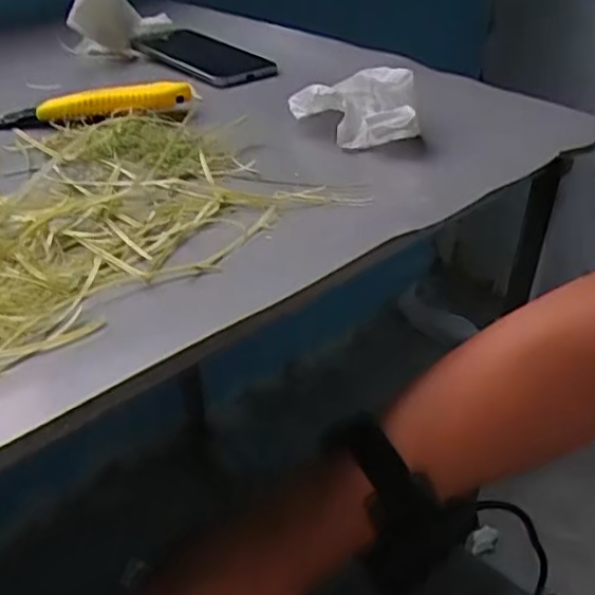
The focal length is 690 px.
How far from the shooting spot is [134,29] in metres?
0.71

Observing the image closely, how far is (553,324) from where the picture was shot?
0.36m

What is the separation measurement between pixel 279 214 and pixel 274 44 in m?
0.40

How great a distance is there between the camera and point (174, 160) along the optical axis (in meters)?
0.48

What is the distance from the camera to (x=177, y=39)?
28.98 inches

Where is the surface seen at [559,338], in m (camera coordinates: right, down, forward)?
(0.133, 0.021, 0.352)

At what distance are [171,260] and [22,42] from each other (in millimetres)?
467

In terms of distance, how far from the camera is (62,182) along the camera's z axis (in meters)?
0.44

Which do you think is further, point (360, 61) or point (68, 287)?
point (360, 61)

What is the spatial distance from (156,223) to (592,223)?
1.36 meters

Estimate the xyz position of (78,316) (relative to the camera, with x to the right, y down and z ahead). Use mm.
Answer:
(-104, 9, 324)

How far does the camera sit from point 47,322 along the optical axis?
321 mm

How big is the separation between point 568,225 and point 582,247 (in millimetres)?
90

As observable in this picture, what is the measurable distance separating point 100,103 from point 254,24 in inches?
11.63

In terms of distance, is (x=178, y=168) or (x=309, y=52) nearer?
(x=178, y=168)

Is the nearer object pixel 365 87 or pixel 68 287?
pixel 68 287

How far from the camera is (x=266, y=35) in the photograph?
756 mm

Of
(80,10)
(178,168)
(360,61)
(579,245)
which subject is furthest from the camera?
(579,245)

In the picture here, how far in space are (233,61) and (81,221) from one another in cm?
37.2

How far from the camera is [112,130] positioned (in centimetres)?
49.7

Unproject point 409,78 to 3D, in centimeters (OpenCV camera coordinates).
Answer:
(8.1, -15.9, 49.9)

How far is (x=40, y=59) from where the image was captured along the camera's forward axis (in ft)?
2.36

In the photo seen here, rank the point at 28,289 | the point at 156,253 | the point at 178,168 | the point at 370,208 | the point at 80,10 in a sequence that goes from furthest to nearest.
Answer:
the point at 80,10
the point at 178,168
the point at 370,208
the point at 156,253
the point at 28,289
